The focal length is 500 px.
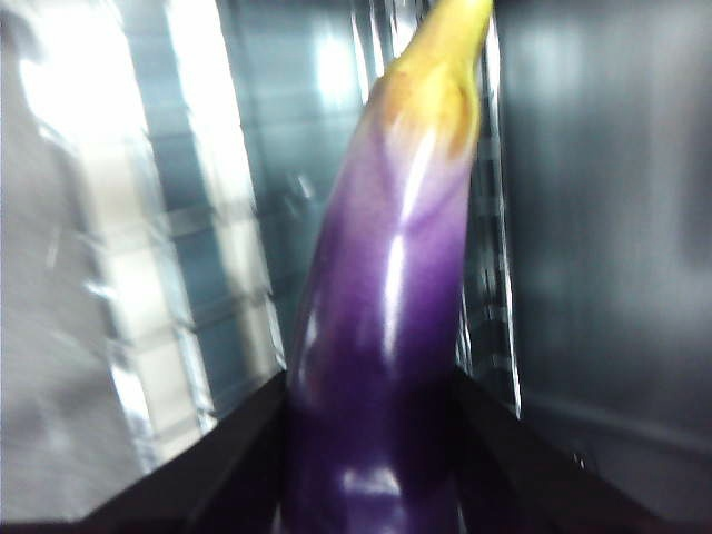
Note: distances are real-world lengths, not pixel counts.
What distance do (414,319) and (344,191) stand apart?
28mm

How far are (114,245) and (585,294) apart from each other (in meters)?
0.23

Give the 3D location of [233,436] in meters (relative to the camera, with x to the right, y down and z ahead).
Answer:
(-0.023, 0.030, 0.088)

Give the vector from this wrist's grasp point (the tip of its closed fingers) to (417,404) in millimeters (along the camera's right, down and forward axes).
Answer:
(9, -4, -30)

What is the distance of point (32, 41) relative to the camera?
15.5 cm

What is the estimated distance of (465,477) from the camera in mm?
95

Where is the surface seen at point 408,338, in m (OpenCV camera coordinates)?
(0.008, 0.013, 0.092)

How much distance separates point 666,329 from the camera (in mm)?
266

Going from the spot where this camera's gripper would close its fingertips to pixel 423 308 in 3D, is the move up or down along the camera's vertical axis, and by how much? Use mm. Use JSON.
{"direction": "up", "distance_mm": 22}

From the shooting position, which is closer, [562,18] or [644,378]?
[562,18]

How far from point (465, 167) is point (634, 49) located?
0.623ft

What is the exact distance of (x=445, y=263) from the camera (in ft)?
0.32

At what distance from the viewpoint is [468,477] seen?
9.3 centimetres

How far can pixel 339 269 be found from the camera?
0.306 feet

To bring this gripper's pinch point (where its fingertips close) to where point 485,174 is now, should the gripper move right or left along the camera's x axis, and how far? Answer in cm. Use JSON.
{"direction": "right", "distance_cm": 6.5}

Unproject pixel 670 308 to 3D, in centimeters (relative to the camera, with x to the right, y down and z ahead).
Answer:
(15.9, 2.2, 26.2)

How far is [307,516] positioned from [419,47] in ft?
0.30

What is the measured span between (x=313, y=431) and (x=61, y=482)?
0.13 m

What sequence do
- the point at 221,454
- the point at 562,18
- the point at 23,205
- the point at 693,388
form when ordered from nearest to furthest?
the point at 221,454, the point at 23,205, the point at 562,18, the point at 693,388

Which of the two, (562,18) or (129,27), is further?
(562,18)

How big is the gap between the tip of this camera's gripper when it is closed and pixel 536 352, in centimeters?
20.8

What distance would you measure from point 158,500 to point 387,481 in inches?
1.54

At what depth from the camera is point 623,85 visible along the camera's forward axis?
0.24m

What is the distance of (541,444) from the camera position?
8.4 cm

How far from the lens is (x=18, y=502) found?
0.529 ft

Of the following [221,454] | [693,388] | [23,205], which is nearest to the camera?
[221,454]

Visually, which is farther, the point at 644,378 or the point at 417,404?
the point at 644,378
